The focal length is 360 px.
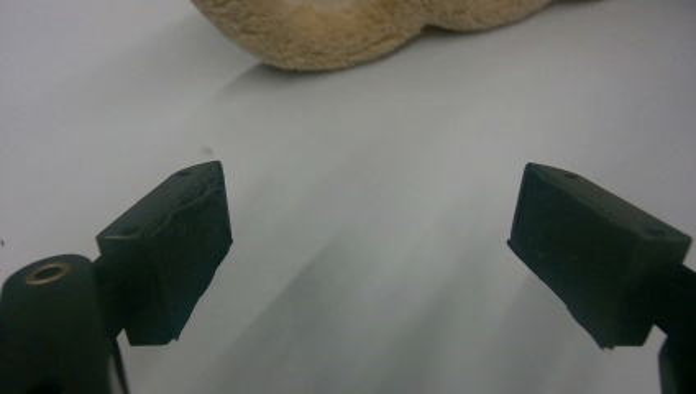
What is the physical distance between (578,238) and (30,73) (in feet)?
0.80

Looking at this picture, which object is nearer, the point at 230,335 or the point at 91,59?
the point at 230,335

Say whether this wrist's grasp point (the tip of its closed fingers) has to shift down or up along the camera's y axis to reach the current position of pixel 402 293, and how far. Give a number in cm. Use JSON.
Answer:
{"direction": "down", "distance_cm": 3.8}

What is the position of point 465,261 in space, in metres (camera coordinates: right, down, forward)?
(0.043, 0.024, 0.130)

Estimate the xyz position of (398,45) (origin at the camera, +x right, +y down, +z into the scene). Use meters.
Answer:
(0.026, -0.079, 0.184)

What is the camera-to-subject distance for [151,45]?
191 mm

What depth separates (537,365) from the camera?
0.11m

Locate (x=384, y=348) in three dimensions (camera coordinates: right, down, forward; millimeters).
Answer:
(12, 49, 115)

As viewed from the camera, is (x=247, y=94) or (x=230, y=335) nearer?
(x=230, y=335)

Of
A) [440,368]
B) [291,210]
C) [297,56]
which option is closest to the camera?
[440,368]

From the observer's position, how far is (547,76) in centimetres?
18.1

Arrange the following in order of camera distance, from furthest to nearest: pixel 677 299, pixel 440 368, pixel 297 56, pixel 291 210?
pixel 297 56, pixel 291 210, pixel 440 368, pixel 677 299

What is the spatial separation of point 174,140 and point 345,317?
0.11 m

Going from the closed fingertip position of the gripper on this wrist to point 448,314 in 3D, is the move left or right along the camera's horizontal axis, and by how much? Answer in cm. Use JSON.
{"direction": "right", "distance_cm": 2.9}

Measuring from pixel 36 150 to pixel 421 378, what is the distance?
0.18 meters

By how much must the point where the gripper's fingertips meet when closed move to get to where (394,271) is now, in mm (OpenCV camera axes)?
(12, 31, 20)

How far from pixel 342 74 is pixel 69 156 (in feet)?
0.42

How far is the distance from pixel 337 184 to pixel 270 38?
7.1 cm

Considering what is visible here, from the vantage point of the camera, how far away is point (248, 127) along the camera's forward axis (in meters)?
0.16

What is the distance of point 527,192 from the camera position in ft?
0.29

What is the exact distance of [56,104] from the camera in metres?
0.17

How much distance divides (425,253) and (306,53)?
0.11m

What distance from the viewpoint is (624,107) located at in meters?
0.17

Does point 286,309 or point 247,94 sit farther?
point 247,94

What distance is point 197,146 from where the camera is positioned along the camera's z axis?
0.15m

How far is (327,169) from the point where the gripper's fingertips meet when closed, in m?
0.04

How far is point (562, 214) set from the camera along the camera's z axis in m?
0.08
